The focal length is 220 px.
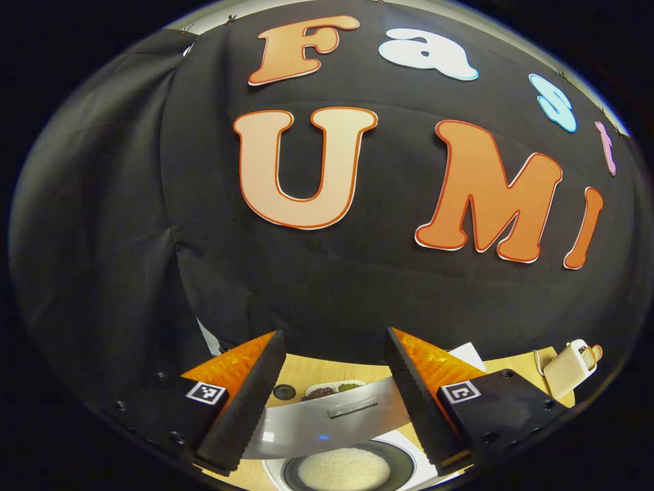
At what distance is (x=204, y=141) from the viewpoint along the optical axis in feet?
1.51

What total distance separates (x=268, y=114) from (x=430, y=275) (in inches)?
21.72

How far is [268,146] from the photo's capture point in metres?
0.42

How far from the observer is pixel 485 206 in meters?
0.36

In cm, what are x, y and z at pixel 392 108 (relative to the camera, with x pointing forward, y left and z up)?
(33.3, -12.5, 30.4)

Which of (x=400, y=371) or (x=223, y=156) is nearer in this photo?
(x=400, y=371)

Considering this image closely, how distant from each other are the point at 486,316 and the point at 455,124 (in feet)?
1.80

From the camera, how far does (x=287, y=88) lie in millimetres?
356

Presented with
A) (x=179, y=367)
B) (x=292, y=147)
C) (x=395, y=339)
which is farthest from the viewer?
(x=179, y=367)

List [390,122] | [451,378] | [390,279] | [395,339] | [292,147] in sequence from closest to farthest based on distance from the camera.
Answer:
[451,378]
[395,339]
[390,122]
[292,147]
[390,279]

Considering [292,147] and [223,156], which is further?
[223,156]

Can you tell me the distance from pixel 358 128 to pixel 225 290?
2.198ft

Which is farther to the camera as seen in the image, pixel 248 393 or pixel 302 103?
pixel 302 103

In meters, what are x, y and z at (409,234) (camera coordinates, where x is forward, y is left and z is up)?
(0.428, -0.170, 0.025)

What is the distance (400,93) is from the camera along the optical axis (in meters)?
0.31

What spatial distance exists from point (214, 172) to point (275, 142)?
0.694ft

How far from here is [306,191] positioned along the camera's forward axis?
17.69 inches

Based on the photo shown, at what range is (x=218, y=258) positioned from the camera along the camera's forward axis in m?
0.62

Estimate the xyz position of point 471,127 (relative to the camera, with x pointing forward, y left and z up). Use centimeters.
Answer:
(30.2, -28.7, 27.1)

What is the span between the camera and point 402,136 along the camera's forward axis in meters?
0.35

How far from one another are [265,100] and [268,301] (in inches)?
24.11

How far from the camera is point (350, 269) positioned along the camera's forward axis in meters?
0.49

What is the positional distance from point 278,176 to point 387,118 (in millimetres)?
267
